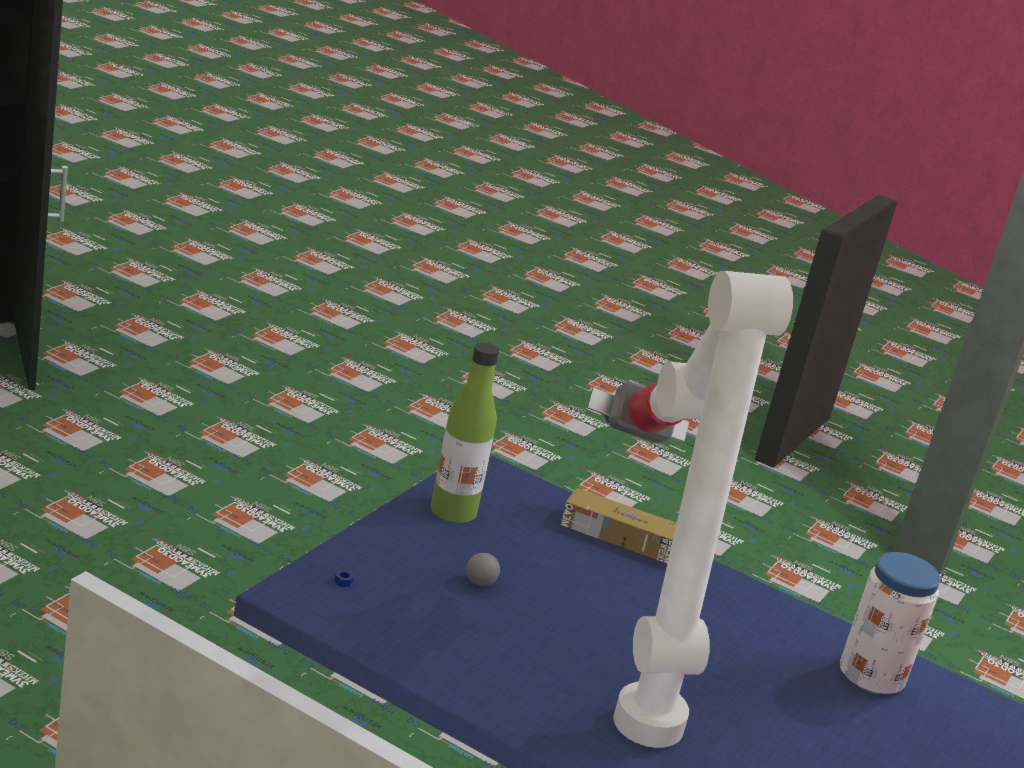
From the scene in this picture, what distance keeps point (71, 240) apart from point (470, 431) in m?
2.38

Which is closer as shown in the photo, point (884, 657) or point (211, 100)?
point (884, 657)

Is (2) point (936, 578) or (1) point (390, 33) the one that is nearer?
(2) point (936, 578)

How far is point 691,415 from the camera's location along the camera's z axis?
5.670 ft

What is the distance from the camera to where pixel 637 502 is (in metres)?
3.50

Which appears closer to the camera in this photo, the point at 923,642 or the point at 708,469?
the point at 708,469

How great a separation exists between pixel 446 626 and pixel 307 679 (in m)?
0.94

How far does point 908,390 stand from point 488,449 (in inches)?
97.06

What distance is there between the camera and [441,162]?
5163mm

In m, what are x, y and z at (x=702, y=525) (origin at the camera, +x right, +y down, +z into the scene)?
(0.191, 0.142, 1.671)

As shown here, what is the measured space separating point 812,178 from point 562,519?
359.8cm

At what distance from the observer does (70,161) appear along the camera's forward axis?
4.59 meters

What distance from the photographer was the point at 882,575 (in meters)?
1.88

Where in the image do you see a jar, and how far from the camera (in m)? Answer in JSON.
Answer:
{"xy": [890, 623], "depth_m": 1.883}

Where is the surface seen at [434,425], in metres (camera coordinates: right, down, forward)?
(-0.169, 0.091, 3.637)

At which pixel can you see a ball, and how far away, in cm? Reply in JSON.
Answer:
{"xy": [483, 569], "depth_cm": 194.9}

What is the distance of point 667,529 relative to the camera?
6.899 feet

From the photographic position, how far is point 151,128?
4.94 m

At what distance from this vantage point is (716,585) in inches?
81.70
